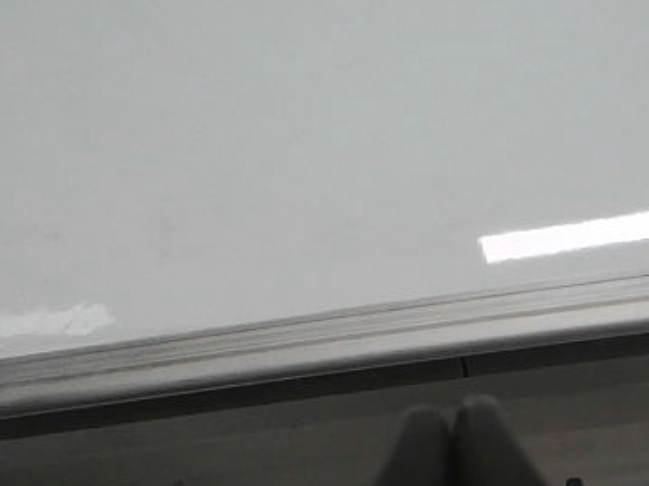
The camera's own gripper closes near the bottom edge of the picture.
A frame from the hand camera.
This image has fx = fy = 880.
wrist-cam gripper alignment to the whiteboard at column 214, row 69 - left 3.4 in, up 0.4 in
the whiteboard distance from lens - 12.7 in
